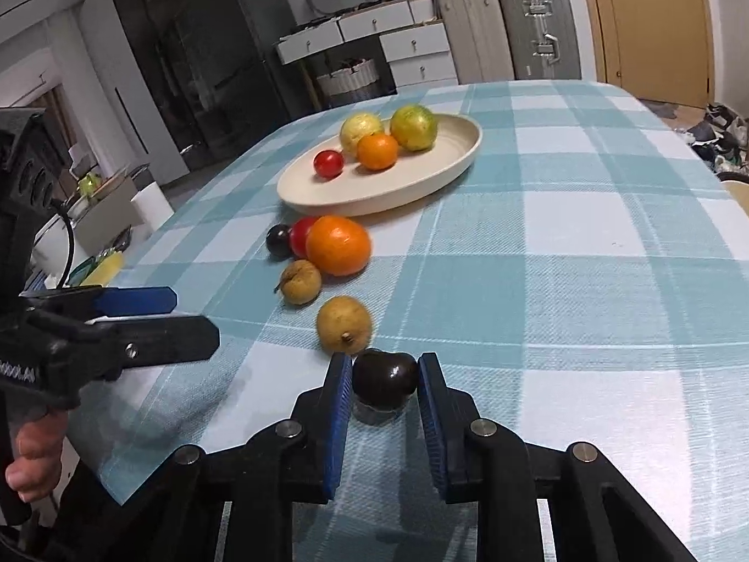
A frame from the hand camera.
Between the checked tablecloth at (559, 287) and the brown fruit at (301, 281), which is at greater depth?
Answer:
brown fruit
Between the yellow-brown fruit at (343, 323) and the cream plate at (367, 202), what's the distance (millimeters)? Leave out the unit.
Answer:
108
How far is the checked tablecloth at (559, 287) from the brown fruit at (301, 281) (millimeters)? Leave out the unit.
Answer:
145
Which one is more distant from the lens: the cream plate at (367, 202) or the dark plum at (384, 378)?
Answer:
cream plate
